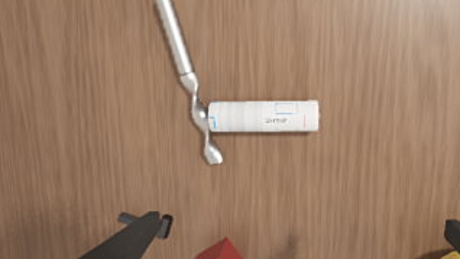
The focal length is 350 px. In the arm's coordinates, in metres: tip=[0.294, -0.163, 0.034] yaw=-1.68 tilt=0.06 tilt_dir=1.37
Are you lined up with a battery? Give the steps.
Battery: at (263, 116)
Where the gripper would land: (299, 147)
Error right in the picture ≈ -0.022 m
Error up in the picture ≈ 0.023 m
Picture right, in the arm's axes = (cos(yaw), sin(yaw)) = (cos(-1.68), sin(-1.68)) = (-0.109, -0.994)
Picture up, in the arm's axes = (-sin(yaw), cos(yaw)) = (0.994, -0.109)
Move = error right × picture right + error up × picture up = -0.022 × (-0.109, -0.994) + 0.023 × (0.994, -0.109) = (0.025, 0.019) m
Goal = tip + move = (0.294, -0.163) + (0.025, 0.019) = (0.319, -0.144) m
Distance to move = √(0.025² + 0.019²) = 0.031 m
Lined up (within 0.02 m)? 0.031 ≥ 0.02, so no
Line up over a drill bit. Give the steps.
Drill bit: at (187, 73)
Where the gripper would land: (299, 147)
Error right in the picture ≈ -0.070 m
Error up in the picture ≈ 0.047 m
Picture right, in the arm's axes = (cos(yaw), sin(yaw)) = (cos(-1.68), sin(-1.68)) = (-0.109, -0.994)
Picture up, in the arm's axes = (-sin(yaw), cos(yaw)) = (0.994, -0.109)
Move = error right × picture right + error up × picture up = -0.070 × (-0.109, -0.994) + 0.047 × (0.994, -0.109) = (0.054, 0.064) m
Goal = tip + move = (0.294, -0.163) + (0.054, 0.064) = (0.348, -0.099) m
Distance to move = √(0.054² + 0.064²) = 0.084 m
Lined up before the move (within 0.02 m)? 0.084 ≥ 0.02, so no
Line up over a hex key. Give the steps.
Hex key: at (165, 223)
Where the gripper would land: (299, 147)
Error right in the picture ≈ -0.089 m
Error up in the picture ≈ -0.054 m
Picture right, in the arm's axes = (cos(yaw), sin(yaw)) = (cos(-1.68), sin(-1.68)) = (-0.109, -0.994)
Picture up, in the arm's axes = (-sin(yaw), cos(yaw)) = (0.994, -0.109)
Move = error right × picture right + error up × picture up = -0.089 × (-0.109, -0.994) + (-0.054) × (0.994, -0.109) = (-0.044, 0.094) m
Goal = tip + move = (0.294, -0.163) + (-0.044, 0.094) = (0.250, -0.069) m
Distance to move = √((-0.044)² + 0.094²) = 0.104 m
Lined up before the move (within 0.02 m)? 0.104 ≥ 0.02, so no
